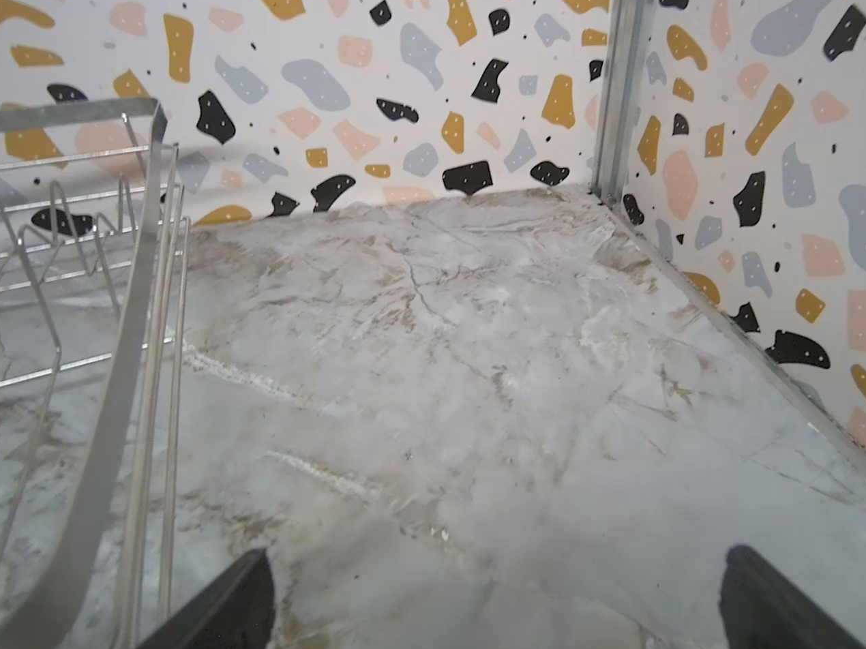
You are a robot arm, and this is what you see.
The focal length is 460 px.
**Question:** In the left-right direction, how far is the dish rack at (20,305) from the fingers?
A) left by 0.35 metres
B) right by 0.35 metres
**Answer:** A) left by 0.35 metres

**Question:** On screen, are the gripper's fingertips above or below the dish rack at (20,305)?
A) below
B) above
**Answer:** A) below

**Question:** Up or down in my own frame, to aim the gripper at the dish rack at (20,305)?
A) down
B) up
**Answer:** A) down

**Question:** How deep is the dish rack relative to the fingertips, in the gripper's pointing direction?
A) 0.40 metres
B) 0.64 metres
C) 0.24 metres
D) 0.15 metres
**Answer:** C) 0.24 metres

